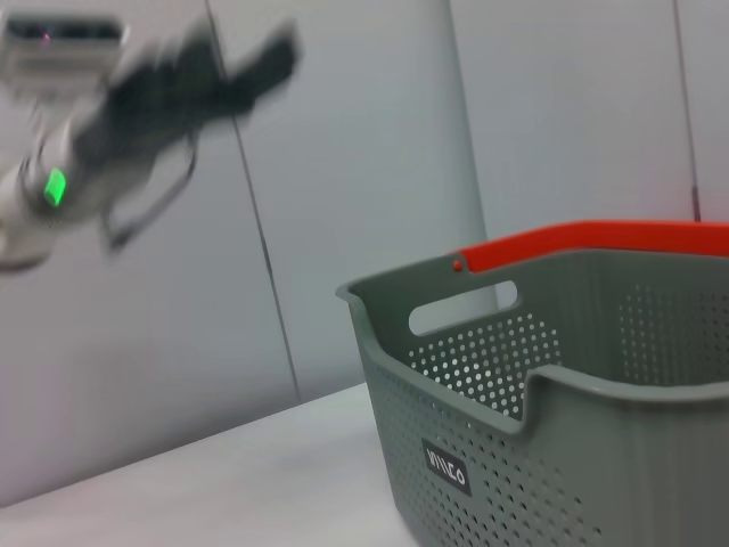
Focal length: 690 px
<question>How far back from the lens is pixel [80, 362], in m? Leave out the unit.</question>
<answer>0.802</answer>
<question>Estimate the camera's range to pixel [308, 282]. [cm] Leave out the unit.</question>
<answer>89.9</answer>
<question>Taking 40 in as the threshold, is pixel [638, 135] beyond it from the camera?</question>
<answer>no</answer>
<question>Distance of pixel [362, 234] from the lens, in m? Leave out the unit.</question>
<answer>0.919</answer>
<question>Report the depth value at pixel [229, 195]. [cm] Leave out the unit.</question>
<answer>84.2</answer>
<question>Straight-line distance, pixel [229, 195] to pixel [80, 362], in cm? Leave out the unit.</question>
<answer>26.0</answer>
